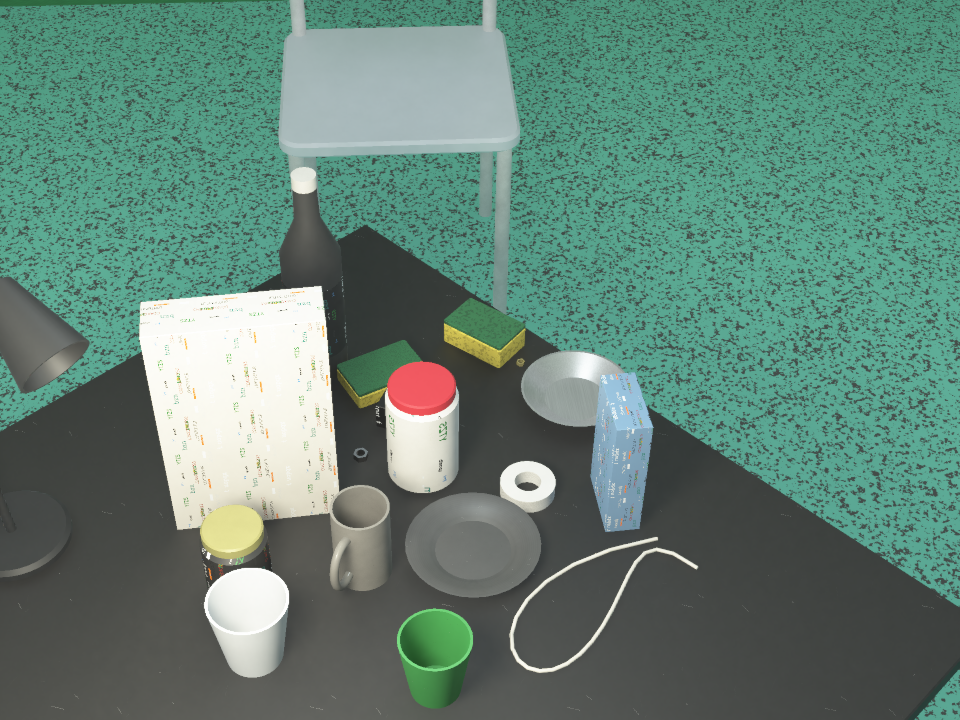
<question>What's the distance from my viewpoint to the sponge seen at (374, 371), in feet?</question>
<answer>5.9</answer>
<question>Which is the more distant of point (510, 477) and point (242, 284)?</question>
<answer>point (242, 284)</answer>
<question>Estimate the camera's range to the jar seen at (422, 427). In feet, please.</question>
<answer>5.3</answer>
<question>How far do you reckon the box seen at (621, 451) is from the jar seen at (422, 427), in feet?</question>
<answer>0.8</answer>
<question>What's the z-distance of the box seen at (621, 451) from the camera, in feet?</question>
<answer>5.1</answer>
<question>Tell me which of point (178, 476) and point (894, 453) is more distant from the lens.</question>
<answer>point (894, 453)</answer>
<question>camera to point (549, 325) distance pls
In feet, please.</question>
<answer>9.4</answer>
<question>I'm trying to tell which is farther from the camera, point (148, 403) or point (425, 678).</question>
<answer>point (148, 403)</answer>
